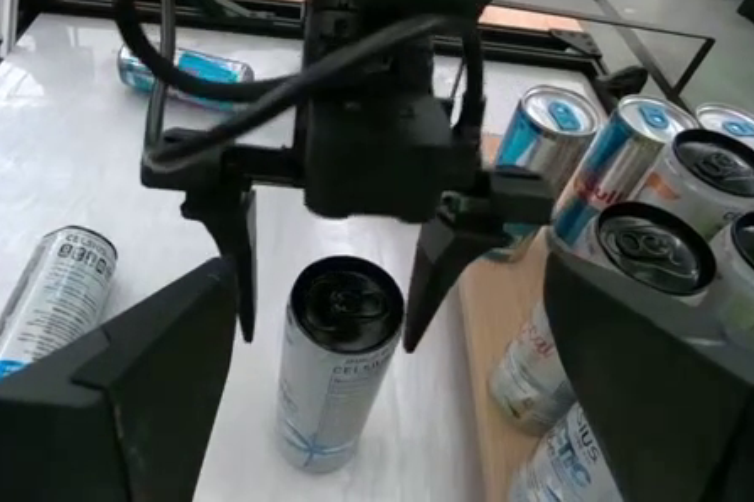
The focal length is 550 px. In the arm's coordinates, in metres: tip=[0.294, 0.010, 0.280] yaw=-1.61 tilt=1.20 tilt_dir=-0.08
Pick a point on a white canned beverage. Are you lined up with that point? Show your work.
White canned beverage: pixel (709, 179)
Going straight down, the gripper lands: below the picture
Offset right in the picture: about 0.196 m
Offset up in the picture: about 0.153 m
Picture right, in the arm's axes = (cos(yaw), sin(yaw)) = (cos(-1.61), sin(-1.61)) = (-0.039, -0.999)
Picture up, in the arm's axes = (-sin(yaw), cos(yaw)) = (0.999, -0.039)
Move = offset right * picture right + offset up * picture up = 0.196 * (-0.039, -0.999) + 0.153 * (0.999, -0.039) = (0.145, -0.202) m
Target = tip + move = (0.294, 0.010) + (0.145, -0.202) = (0.439, -0.192) m
Length of the move = sqrt(0.145^2 + (-0.202)^2) = 0.249 m
Lined up (within 0.02 m)? 0.249 >= 0.02, so no
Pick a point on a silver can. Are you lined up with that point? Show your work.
Silver can: pixel (555, 122)
Going straight down, the gripper lands: below the picture
Offset right in the picture: about 0.138 m
Offset up in the picture: about 0.220 m
Picture right, in the arm's axes = (cos(yaw), sin(yaw)) = (cos(-1.61), sin(-1.61)) = (-0.039, -0.999)
Picture up, in the arm's axes = (-sin(yaw), cos(yaw)) = (0.999, -0.039)
Move = offset right * picture right + offset up * picture up = 0.138 * (-0.039, -0.999) + 0.220 * (0.999, -0.039) = (0.214, -0.146) m
Target = tip + move = (0.294, 0.010) + (0.214, -0.146) = (0.508, -0.136) m
Length of the move = sqrt(0.214^2 + (-0.146)^2) = 0.259 m
Lined up (within 0.02 m)? 0.259 >= 0.02, so no
